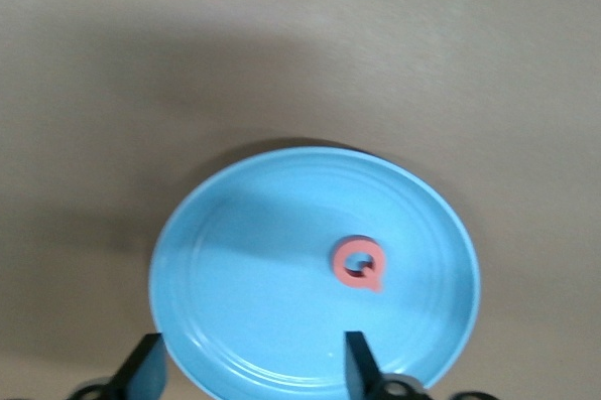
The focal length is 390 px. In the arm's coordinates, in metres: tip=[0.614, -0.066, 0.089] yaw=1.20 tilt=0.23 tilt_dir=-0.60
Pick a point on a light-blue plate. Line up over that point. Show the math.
Light-blue plate: pixel (258, 282)
Where the gripper would land: (268, 251)
Offset right in the image ≈ -0.006 m
Offset up in the image ≈ -0.023 m
Image right, in the arm's axes = (cos(yaw), sin(yaw)) = (cos(1.20), sin(1.20)) = (0.362, 0.932)
Image up, in the arm's axes = (-sin(yaw), cos(yaw)) = (-0.932, 0.362)
Move = offset right × image right + offset up × image up = -0.006 × (0.362, 0.932) + (-0.023) × (-0.932, 0.362) = (0.019, -0.014) m
Goal = tip + move = (0.614, -0.066) + (0.019, -0.014) = (0.633, -0.080) m
Distance to move = √(0.019² + (-0.014)²) = 0.024 m
Lined up already (within 0.02 m)? 0.024 ≥ 0.02, so no
